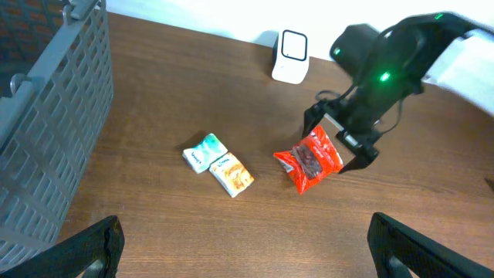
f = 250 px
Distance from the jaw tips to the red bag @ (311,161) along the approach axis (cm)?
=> 34.6
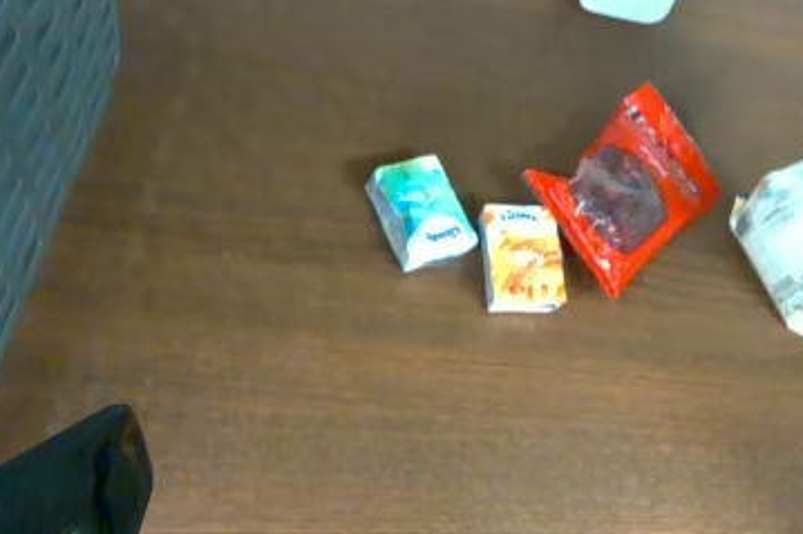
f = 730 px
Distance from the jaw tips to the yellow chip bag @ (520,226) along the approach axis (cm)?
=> 37.5
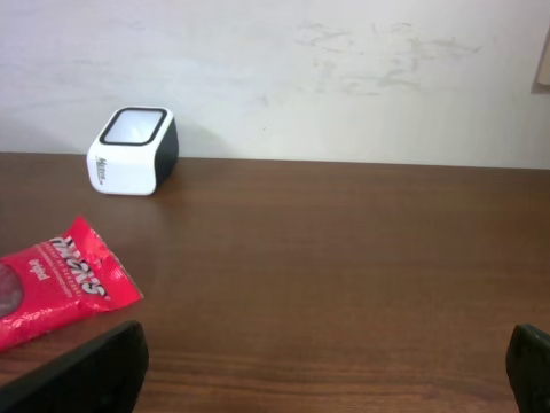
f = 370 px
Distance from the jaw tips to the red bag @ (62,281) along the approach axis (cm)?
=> 18.3
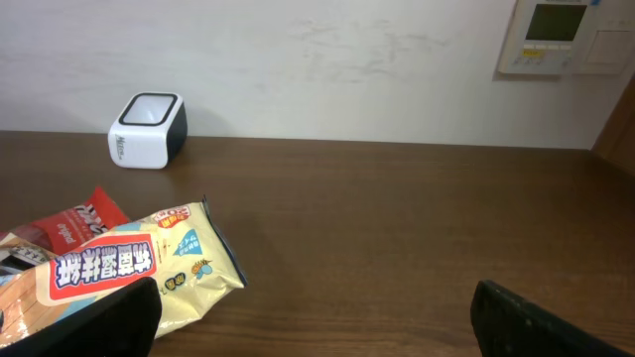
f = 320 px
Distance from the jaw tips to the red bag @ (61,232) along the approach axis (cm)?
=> 18.8
